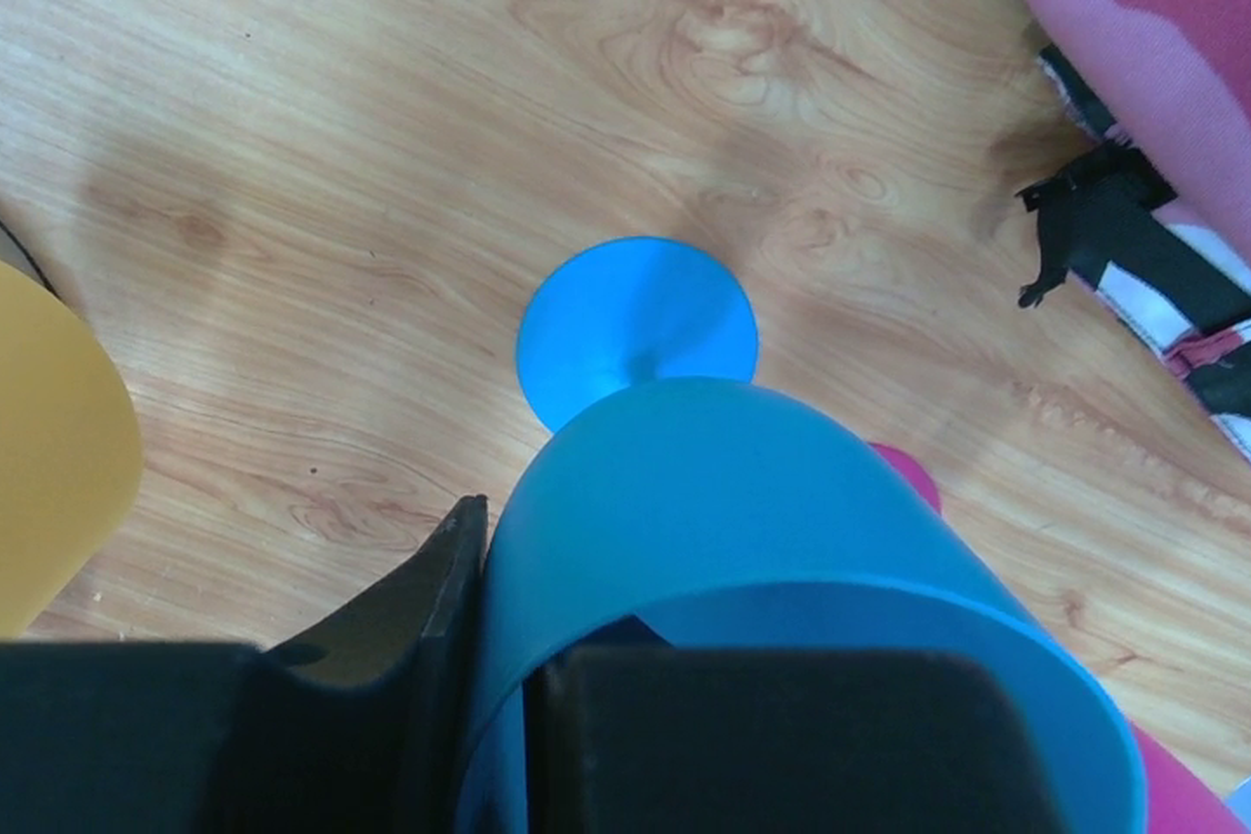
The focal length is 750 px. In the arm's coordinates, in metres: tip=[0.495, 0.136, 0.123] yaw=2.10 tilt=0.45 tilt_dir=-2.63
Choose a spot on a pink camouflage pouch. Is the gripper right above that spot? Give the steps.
Pink camouflage pouch: at (1156, 209)
Where the gripper would land: (513, 353)
Gap right in the picture ~ 0.164 m
Gap up in the picture ~ 0.049 m
Picture right, in the arm's axes = (cos(yaw), sin(yaw)) = (cos(2.10), sin(2.10)) = (-0.505, 0.863)
Picture up, in the arm's axes = (-sin(yaw), cos(yaw)) = (-0.863, -0.505)
Move = gap right * picture right + gap up * picture up = 0.164 * (-0.505, 0.863) + 0.049 * (-0.863, -0.505) = (-0.125, 0.117) m
New position = tip + move = (0.495, 0.136) + (-0.125, 0.117) = (0.370, 0.253) m
Length of the move = sqrt((-0.125)**2 + 0.117**2) = 0.171 m
Lined up (within 0.02 m)? 0.171 >= 0.02, so no
